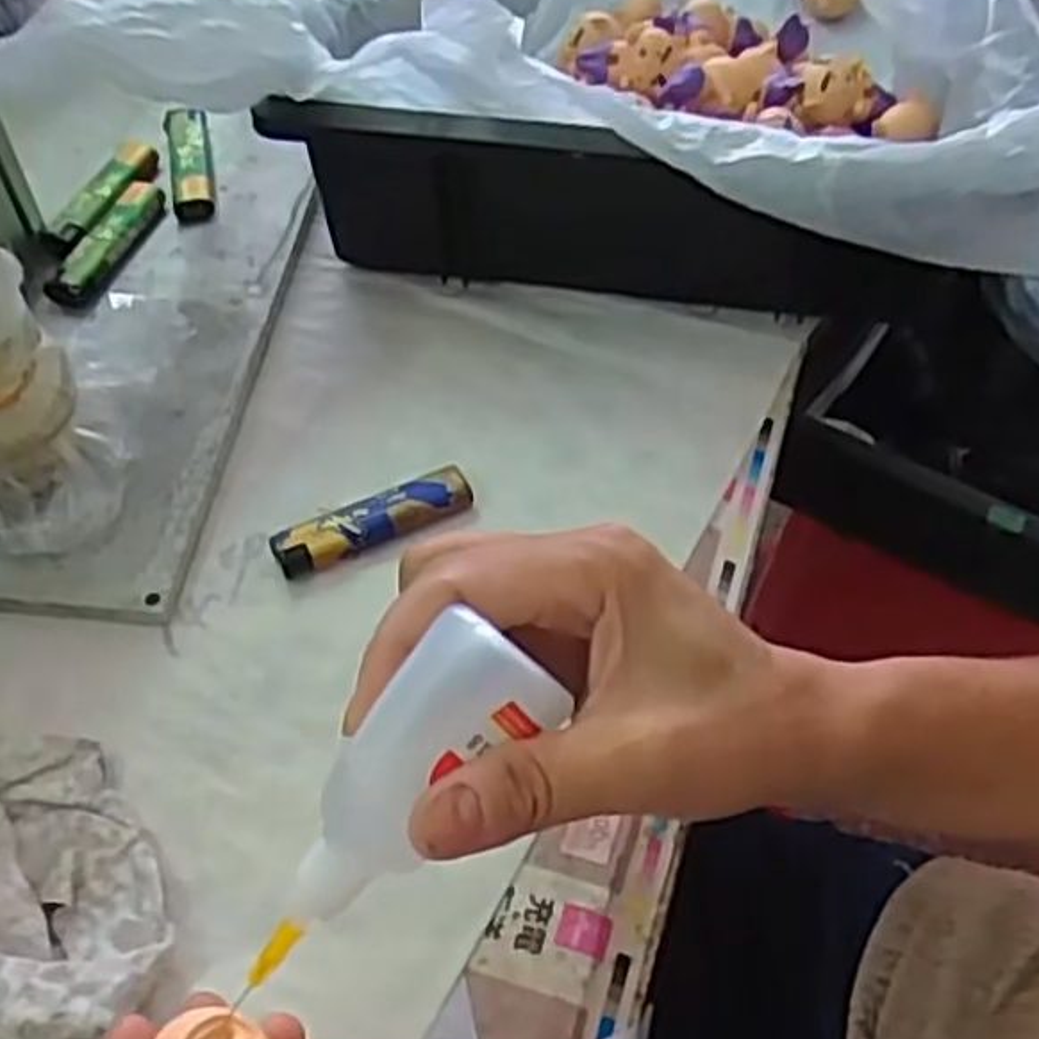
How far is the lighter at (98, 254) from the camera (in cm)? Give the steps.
Edges: (157, 184), (59, 306)
Physical span ~ 7.3 cm
Span in pixels = sqrt((157 - 59)**2 + (306 - 184)**2) = 156 px
Focal length ~ 1150 px
Distance = focal length * physical span / span in pixels = 1150 * 7.3 / 156 = 53.8 cm
